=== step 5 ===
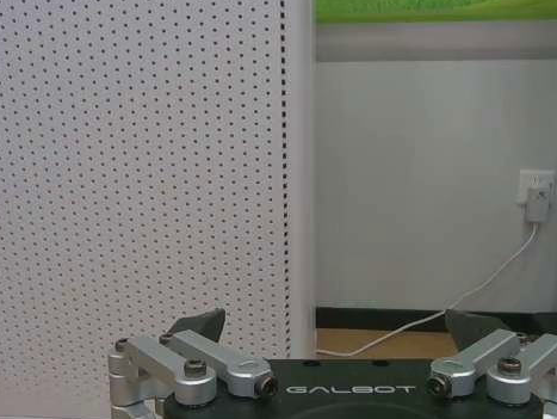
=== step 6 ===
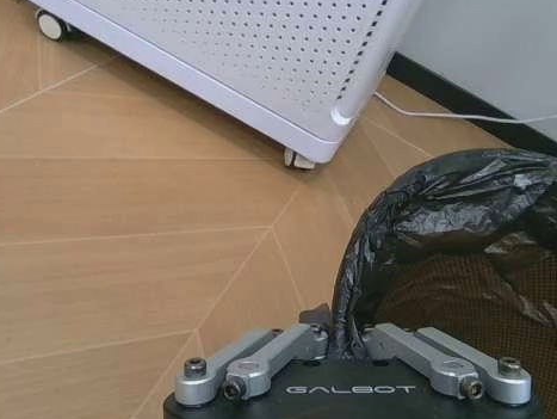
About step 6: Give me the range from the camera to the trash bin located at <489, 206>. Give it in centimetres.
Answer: Estimated at 21.9 centimetres.
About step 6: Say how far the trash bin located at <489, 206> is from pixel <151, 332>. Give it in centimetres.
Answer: 40.1 centimetres
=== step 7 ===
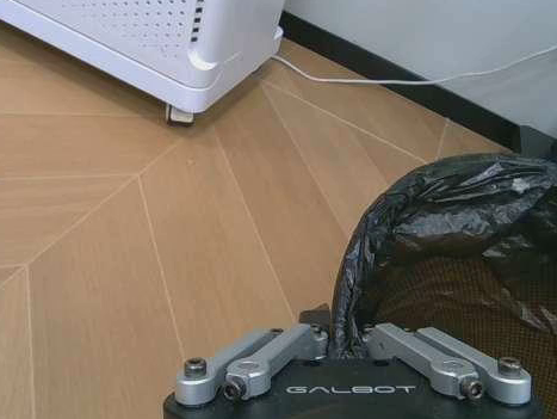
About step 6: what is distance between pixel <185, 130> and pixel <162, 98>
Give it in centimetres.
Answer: 8.3 centimetres or so.
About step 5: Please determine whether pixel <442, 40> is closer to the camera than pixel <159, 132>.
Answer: No.
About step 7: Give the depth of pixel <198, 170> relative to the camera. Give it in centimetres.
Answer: It's about 71.6 centimetres away.
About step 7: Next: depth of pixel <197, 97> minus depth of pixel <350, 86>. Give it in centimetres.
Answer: Roughly -35.3 centimetres.
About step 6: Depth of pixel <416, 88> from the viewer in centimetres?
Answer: Its depth is about 109.4 centimetres.
